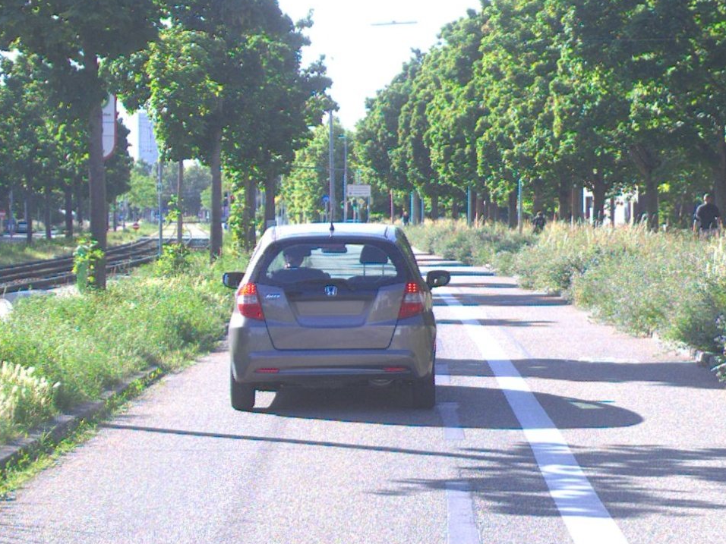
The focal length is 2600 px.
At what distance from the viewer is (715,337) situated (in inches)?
971

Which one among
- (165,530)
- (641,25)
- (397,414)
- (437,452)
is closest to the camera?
(165,530)

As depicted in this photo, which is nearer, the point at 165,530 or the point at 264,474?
the point at 165,530

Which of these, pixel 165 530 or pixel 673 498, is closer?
pixel 165 530

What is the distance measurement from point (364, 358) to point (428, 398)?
2.22 metres

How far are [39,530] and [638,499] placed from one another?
328cm

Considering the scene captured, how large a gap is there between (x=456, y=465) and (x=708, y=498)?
8.27 feet

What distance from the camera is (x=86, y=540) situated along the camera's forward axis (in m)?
12.9

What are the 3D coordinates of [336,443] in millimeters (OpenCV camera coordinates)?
(-185, 1182, 18031)

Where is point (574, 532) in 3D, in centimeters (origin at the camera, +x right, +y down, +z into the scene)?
(105, 129, 1287)

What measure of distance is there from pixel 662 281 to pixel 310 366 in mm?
15832

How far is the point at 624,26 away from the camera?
64.6m

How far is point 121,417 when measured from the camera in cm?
2020

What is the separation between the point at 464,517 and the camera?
13.5 meters

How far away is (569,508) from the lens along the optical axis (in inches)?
547

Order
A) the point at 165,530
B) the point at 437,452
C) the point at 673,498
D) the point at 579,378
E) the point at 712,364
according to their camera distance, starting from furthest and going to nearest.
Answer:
the point at 712,364 → the point at 579,378 → the point at 437,452 → the point at 673,498 → the point at 165,530

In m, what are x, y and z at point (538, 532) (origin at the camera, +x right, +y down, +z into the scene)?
(0.87, 1.28, 12.85)

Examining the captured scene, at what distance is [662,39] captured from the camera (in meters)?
63.3

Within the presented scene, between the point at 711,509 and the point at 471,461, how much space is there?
320cm

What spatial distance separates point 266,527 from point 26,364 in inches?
239

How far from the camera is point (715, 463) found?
16.2 meters

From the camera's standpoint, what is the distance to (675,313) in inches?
1240

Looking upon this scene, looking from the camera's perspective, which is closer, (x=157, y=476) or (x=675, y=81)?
(x=157, y=476)
